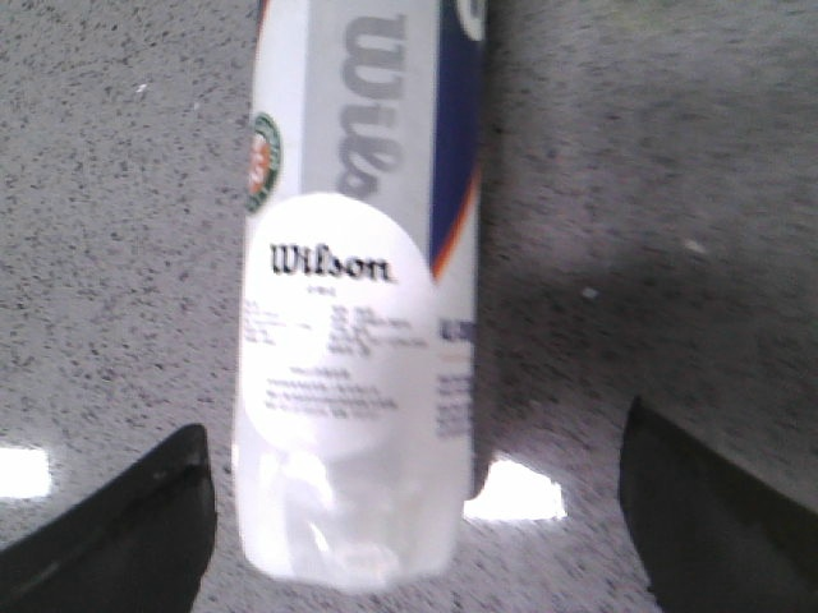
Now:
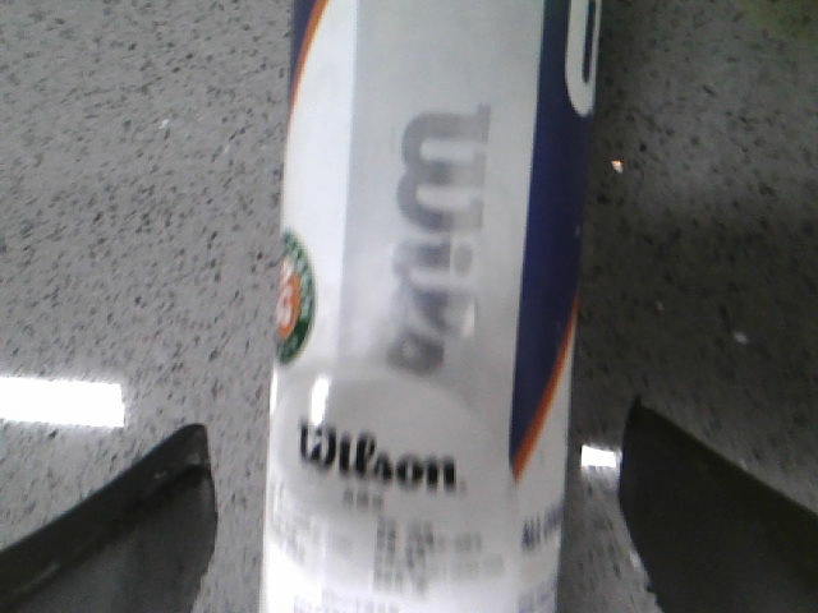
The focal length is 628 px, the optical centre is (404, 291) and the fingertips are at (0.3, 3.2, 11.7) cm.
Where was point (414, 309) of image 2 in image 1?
[355, 152]
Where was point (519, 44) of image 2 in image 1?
out of view
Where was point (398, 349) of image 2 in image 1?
[344, 179]
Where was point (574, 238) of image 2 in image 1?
[470, 121]
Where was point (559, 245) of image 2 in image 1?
[459, 120]
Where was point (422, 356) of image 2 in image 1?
[361, 185]
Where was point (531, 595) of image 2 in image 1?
[449, 379]
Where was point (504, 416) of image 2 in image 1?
[424, 232]
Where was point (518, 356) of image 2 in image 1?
[433, 191]
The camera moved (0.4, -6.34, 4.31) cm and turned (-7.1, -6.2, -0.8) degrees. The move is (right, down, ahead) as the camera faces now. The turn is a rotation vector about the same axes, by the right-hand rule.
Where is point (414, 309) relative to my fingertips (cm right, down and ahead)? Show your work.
Same point in image 1: (355, 152)
Lens distortion: small
With the camera's turn undone = (355, 152) rotated by (7.1, 6.2, 0.8) degrees = (425, 68)
Disparity in y = 68 - 309 = -241 px
Pixels from centre = 68 - 291 = -223 px
Depth = (focal length × move down - pixels from centre × move ahead) / disparity = (628 × (-6.34) - (-223) × 4.31) / (-241) = (-3981.52 - (-961.13)) / (-241) = -3020.39 / (-241) = 12.5 cm
Right of the camera = (x - centre x) × depth / focal length = (414 - 404) × 12.5 / 628 = 0.2 cm
Down from the camera = (y - centre y) × depth / focal length = (309 - 291) × 12.5 / 628 = 0.4 cm
Offset = (right, down, depth) - fingertips = (0.2, 0.4, 12.5) - (0.3, 3.2, 11.7) = (-0.1, -2.8, 0.8) cm
Is that point where the fingertips would close? no
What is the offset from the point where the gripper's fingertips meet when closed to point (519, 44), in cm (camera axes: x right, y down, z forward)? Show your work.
Same point in image 1: out of view, so can't triangulate
Estimated depth ≈ 12.2 cm
Right of the camera = (x - centre x) × depth / focal length = (519 - 404) × 12.2 / 628 = 2.2 cm
Down from the camera = (y - centre y) × depth / focal length = (44 - 291) × 12.2 / 628 = -4.8 cm
Offset = (right, down, depth) - fingertips = (2.2, -4.8, 12.2) - (0.3, 3.2, 11.7) = (1.9, -8.0, 0.5) cm
Is that point where the fingertips would close? no
